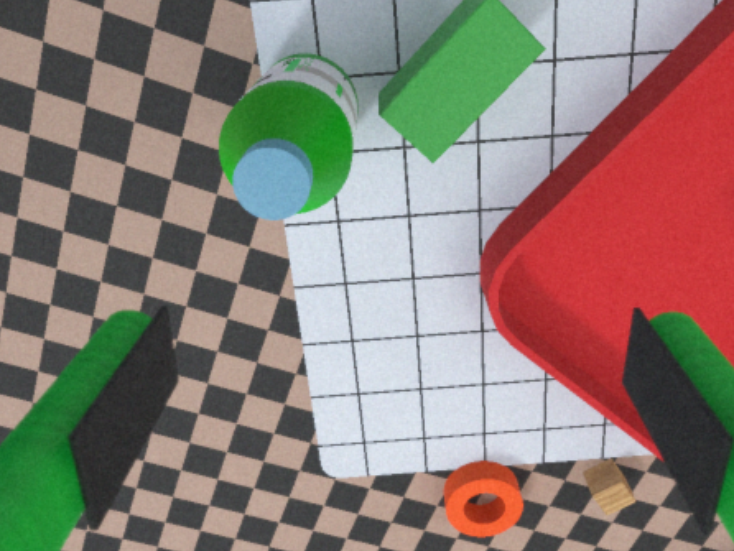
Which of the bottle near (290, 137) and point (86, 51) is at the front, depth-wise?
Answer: bottle near (290, 137)
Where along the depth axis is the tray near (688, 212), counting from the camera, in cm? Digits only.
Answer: 40.0
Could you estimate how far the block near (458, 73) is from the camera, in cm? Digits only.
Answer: 31.1
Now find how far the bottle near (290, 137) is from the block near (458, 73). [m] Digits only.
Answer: 0.102
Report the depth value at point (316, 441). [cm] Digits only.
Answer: 49.4
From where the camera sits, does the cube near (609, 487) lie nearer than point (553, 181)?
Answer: No
